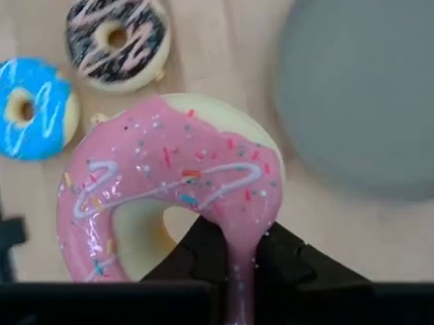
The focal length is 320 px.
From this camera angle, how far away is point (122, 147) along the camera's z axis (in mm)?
90

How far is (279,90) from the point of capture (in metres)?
0.250

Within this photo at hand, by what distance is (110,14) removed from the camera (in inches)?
9.23

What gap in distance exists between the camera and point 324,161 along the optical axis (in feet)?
0.836

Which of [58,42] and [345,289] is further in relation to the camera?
[58,42]

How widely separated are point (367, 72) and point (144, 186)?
0.227 m

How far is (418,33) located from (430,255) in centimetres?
17.5

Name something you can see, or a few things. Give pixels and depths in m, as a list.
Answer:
- pink donut (169,196): 0.091 m

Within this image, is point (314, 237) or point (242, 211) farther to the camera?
point (314, 237)

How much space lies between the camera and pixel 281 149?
0.262 metres

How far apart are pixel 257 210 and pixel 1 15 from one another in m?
0.298

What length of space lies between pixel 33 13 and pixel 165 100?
246 mm

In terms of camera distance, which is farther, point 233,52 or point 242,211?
point 233,52

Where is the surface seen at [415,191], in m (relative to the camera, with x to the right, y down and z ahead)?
(0.150, 0.022, 0.249)

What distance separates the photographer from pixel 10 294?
0.109 feet

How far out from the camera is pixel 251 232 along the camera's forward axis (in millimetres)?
81

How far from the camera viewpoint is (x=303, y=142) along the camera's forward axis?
25.5cm

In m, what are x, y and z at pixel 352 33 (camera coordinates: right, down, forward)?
(0.105, -0.100, 0.253)
